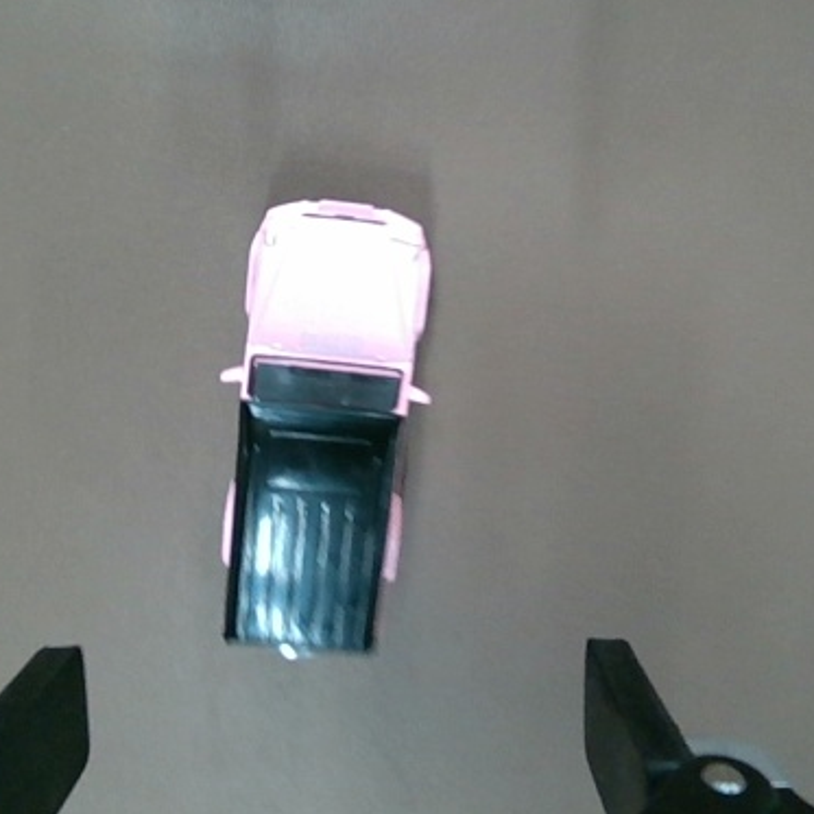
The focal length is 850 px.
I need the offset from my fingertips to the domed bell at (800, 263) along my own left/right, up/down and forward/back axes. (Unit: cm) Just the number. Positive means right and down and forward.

No domed bell in this image.

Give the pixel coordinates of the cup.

Can't see any cup.

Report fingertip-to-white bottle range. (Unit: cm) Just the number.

Not visible.

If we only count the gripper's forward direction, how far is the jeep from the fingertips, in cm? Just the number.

6.5

